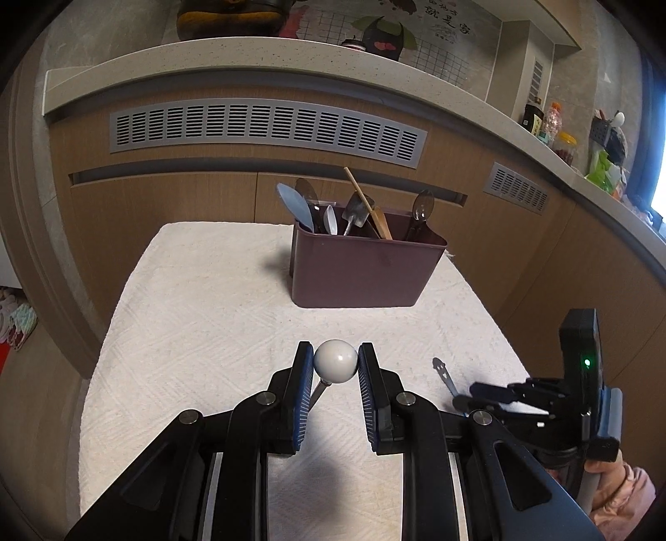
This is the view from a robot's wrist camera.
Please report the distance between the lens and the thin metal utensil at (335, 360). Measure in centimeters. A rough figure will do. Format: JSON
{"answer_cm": 11}

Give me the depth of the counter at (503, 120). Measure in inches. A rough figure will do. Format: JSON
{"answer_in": 14}

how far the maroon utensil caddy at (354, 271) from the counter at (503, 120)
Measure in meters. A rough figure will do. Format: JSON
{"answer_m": 0.46}

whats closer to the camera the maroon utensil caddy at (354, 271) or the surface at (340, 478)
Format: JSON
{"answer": "surface at (340, 478)"}

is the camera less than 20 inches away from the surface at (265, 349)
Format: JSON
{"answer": true}

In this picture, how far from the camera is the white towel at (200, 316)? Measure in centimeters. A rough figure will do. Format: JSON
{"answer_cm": 26}

